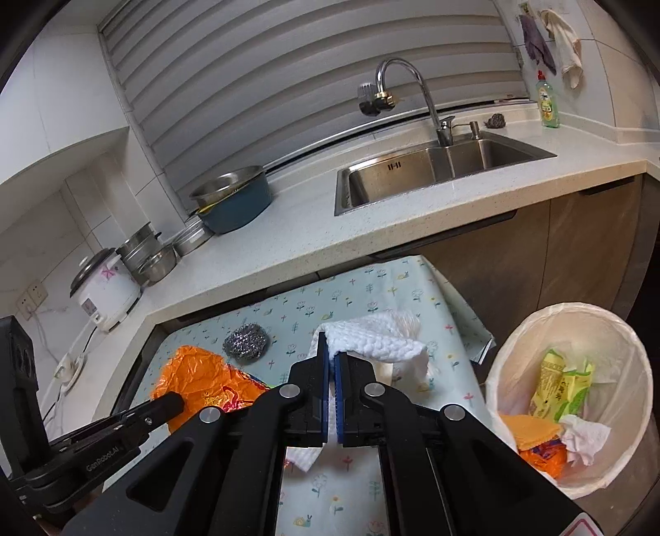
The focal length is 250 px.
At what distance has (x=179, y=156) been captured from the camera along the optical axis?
888 millimetres

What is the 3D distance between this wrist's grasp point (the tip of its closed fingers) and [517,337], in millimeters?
256

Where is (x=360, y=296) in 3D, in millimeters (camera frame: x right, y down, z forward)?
(46, 30, 401)

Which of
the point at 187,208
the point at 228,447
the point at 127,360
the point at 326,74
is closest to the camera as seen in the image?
the point at 228,447

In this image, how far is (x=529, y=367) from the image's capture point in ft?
0.947

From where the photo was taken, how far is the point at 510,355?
0.242 metres

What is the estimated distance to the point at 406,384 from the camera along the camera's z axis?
0.827ft

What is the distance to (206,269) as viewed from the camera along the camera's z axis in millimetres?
611

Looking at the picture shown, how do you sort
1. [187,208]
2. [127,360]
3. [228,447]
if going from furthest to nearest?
[187,208] → [127,360] → [228,447]

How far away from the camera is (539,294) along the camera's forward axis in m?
0.501

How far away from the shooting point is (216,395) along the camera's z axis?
17.6 cm

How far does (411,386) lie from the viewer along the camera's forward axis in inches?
9.75

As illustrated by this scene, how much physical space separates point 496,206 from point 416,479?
45.1 centimetres

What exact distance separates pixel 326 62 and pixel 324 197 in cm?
55.5

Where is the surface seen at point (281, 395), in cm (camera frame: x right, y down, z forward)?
(-1.7, 3.9, 7.8)

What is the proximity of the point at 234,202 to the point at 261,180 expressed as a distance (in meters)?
0.127

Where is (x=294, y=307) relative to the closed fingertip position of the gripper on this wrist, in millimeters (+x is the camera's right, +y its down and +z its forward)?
(-67, 17, 319)

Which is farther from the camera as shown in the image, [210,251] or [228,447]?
[210,251]

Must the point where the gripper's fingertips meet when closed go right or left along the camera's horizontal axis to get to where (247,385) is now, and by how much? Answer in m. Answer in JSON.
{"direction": "left", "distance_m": 0.072}

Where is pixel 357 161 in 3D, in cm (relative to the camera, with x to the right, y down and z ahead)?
(9.3, -41.8, 86.0)

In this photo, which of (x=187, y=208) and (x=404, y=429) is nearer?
(x=404, y=429)

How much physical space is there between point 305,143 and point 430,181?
484mm

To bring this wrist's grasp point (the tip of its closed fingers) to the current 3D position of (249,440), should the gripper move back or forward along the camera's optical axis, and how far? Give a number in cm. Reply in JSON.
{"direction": "back", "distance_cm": 7.1}

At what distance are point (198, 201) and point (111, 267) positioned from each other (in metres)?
0.381

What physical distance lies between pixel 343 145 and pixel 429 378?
0.860m

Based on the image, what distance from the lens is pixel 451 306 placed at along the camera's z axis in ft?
1.557

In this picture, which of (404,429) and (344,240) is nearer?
(404,429)
